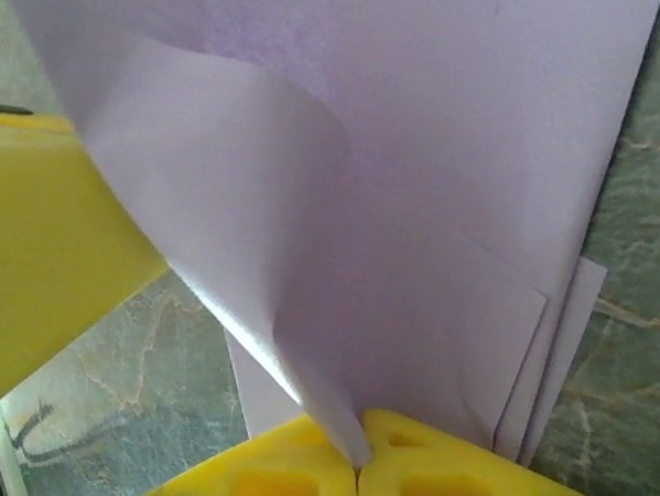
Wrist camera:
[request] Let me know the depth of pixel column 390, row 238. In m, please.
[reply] approximately 0.093 m
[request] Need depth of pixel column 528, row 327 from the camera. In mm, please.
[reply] approximately 78 mm
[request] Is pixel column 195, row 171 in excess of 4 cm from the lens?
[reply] yes
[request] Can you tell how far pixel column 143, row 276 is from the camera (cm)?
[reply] approximately 7.3 cm
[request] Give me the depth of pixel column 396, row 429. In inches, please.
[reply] approximately 3.3 in
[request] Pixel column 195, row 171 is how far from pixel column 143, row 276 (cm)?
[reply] approximately 1.4 cm
